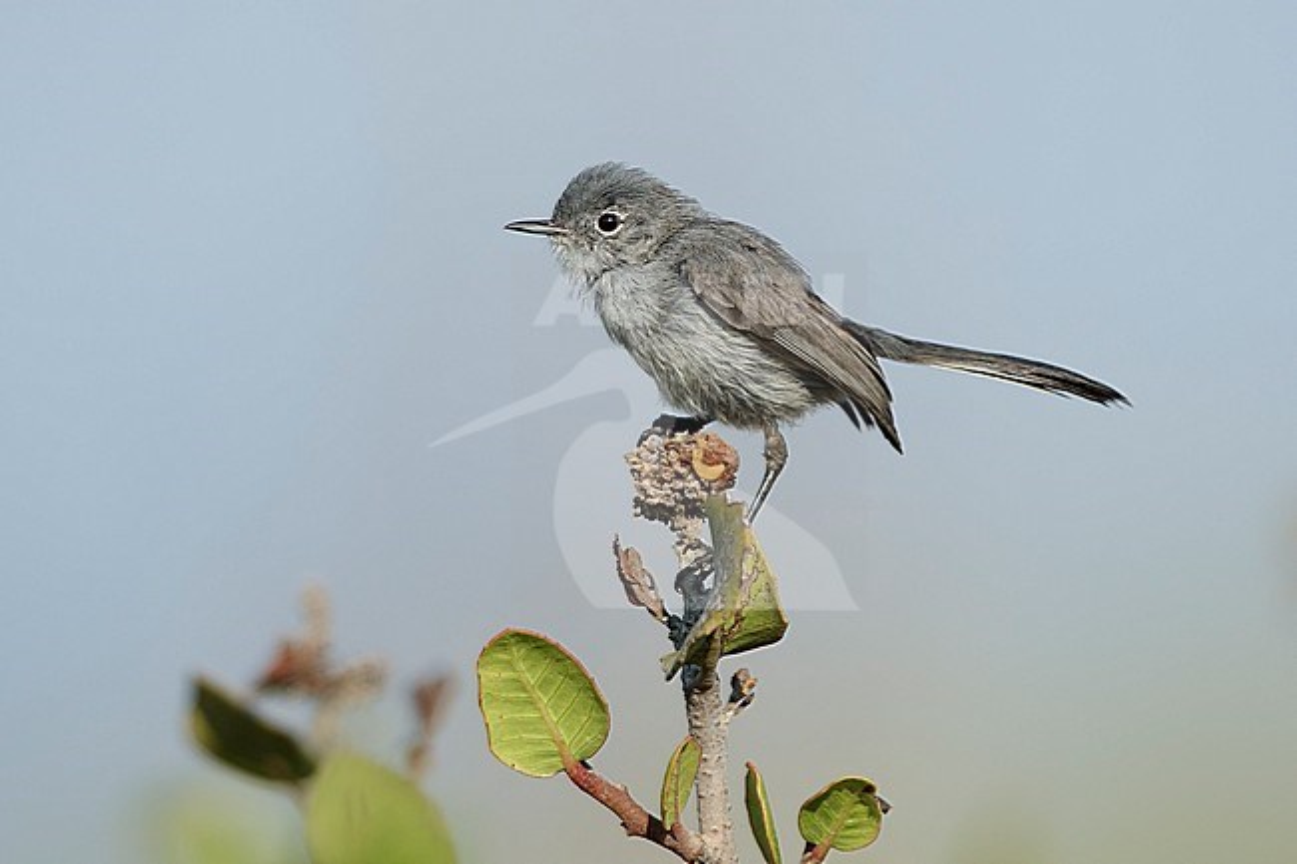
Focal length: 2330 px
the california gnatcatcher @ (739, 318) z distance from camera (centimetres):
38.9
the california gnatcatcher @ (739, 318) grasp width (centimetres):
3.4
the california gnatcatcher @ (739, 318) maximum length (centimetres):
10.7
